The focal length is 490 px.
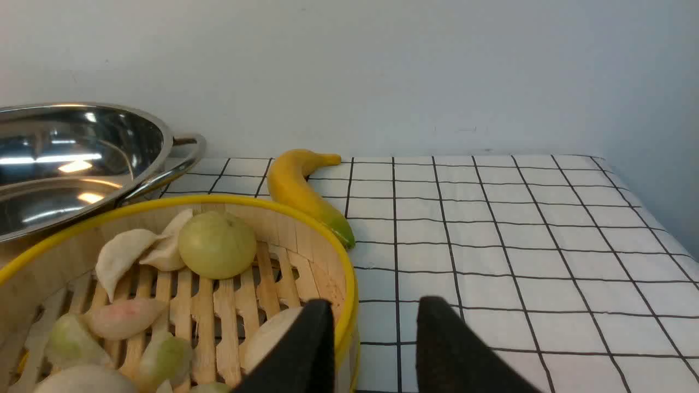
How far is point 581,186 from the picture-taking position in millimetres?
510

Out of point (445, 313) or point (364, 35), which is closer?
point (445, 313)

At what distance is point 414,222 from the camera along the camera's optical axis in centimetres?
45.6

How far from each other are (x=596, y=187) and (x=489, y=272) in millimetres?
192

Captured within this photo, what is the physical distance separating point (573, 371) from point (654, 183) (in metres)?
0.384

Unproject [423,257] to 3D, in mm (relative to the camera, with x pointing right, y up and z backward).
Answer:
(53, -43, -412)

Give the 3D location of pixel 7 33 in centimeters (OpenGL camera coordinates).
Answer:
(-35.7, 17.4, -49.9)

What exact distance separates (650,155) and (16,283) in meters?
0.621

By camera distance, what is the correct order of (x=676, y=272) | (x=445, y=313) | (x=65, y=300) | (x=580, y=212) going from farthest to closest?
(x=580, y=212) > (x=676, y=272) > (x=65, y=300) > (x=445, y=313)

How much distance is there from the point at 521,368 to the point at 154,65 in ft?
1.484

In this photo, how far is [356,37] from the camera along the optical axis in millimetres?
505

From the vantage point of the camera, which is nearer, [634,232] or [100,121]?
[634,232]

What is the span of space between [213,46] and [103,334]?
0.320 metres

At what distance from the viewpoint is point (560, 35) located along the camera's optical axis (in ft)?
1.653

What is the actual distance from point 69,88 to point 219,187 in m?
0.196

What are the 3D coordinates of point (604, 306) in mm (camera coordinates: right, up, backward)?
(177, -73, -361)

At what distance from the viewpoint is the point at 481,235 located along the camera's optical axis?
438mm

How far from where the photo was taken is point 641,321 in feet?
1.141

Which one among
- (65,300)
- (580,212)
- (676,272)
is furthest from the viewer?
(580,212)

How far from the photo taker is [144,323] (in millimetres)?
308

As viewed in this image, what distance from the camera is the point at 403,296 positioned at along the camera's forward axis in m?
0.372

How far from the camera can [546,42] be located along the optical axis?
508mm

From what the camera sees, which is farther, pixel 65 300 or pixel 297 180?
pixel 297 180
